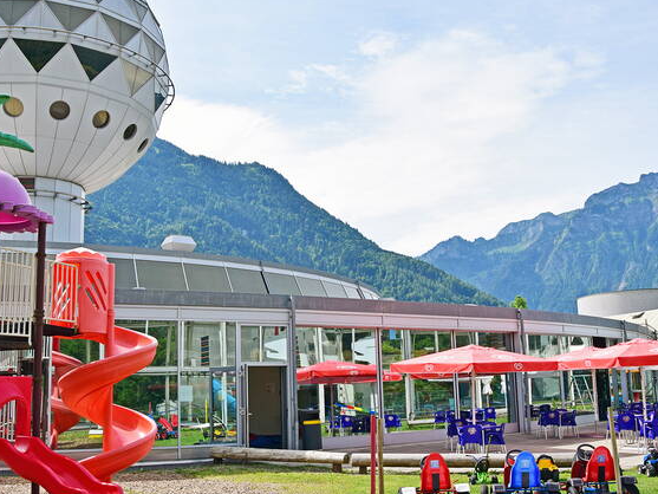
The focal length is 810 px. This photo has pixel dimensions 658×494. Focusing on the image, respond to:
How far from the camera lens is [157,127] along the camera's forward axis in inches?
1020

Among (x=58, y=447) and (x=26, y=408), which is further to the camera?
(x=58, y=447)

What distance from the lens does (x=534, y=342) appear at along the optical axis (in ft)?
88.4

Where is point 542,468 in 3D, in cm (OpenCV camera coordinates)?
(295, 306, 1120)

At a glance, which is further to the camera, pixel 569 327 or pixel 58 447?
pixel 569 327

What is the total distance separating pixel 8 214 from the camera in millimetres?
11984

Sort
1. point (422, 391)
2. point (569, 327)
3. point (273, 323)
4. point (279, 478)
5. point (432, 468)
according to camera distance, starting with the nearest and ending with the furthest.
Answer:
point (432, 468), point (279, 478), point (273, 323), point (422, 391), point (569, 327)

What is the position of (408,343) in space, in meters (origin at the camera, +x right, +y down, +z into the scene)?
(2.26, 2.76, 23.12)

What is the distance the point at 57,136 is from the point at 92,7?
3.73 m

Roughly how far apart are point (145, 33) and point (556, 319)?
53.8 feet

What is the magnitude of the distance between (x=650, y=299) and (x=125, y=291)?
63.2m

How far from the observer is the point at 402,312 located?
888 inches

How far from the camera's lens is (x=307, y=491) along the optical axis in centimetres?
1337

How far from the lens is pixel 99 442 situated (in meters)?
17.1

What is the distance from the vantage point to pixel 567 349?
2860 centimetres

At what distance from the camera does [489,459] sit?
1522 centimetres

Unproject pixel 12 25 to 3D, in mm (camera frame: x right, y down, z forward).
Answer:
(-8514, -5956, 21466)

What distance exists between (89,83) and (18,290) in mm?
11596

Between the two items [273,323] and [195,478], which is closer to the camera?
[195,478]

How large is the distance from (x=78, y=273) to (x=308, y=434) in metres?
9.57

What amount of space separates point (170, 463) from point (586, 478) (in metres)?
9.87

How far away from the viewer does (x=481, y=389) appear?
80.8 ft

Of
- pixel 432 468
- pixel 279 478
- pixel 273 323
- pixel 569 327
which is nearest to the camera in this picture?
pixel 432 468
